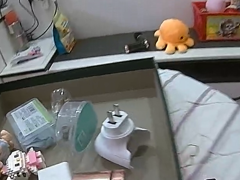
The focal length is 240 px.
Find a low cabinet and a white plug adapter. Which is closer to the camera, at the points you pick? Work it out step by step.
Low cabinet: pixel (216, 53), depth: about 99.5 cm
White plug adapter: pixel (116, 139), depth: about 25.6 cm
Compare the depths: 25.6 < 99.5
Closer to the camera: white plug adapter
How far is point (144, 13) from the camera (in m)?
1.280
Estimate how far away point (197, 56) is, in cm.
101.0
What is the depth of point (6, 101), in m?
0.417
